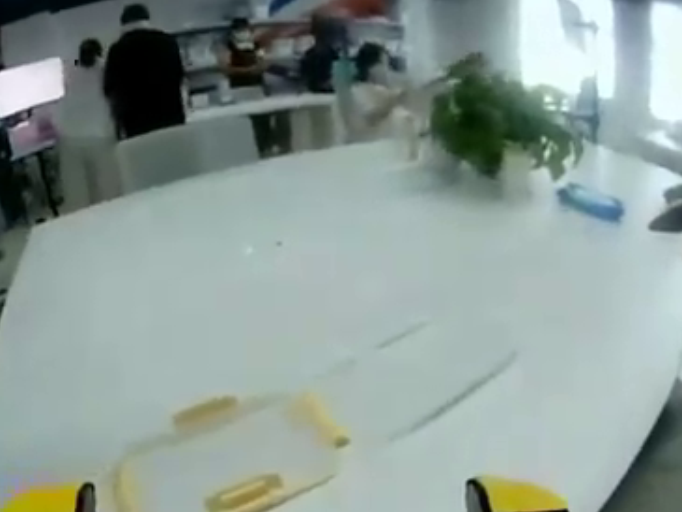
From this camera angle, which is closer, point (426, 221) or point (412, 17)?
point (426, 221)

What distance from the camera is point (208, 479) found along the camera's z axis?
0.903 ft

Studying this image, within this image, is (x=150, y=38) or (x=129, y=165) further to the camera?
(x=150, y=38)

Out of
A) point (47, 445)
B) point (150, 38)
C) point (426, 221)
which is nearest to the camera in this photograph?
point (47, 445)

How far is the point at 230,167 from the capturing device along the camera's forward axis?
1182mm

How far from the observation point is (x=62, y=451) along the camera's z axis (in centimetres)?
28.0

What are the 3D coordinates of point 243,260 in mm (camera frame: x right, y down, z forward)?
(-153, 6, 617)

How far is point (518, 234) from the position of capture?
68.9 centimetres

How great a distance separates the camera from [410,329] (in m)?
0.46

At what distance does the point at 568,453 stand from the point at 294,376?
0.29 m

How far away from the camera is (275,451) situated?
1.002ft

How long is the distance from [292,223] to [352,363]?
0.39 metres

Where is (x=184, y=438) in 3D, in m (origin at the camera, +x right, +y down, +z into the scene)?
(-0.140, 0.165, 0.313)

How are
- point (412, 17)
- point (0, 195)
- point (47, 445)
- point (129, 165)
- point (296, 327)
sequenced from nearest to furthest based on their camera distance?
point (47, 445), point (296, 327), point (129, 165), point (0, 195), point (412, 17)

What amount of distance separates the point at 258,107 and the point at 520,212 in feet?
9.18

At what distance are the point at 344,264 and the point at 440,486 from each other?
369 millimetres

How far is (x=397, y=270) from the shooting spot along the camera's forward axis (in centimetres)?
57.5

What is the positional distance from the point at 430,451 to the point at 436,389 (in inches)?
2.92

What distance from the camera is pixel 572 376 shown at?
1.224ft

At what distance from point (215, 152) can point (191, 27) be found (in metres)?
4.18

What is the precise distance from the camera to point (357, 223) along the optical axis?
0.73 m

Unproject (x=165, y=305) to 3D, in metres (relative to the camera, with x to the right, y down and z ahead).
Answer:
(-0.242, 0.066, 0.508)

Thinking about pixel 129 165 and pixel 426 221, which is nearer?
pixel 426 221
